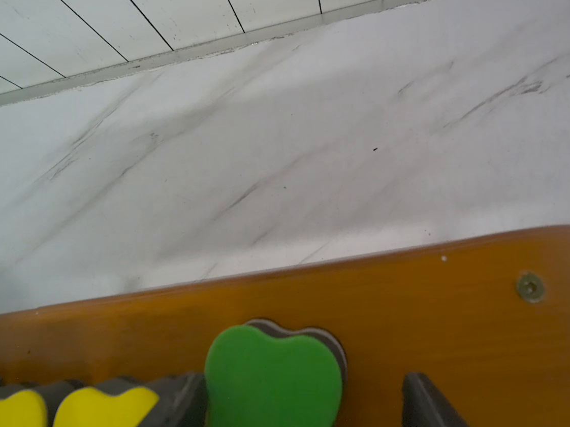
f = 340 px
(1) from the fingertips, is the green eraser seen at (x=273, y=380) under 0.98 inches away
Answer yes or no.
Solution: Yes.
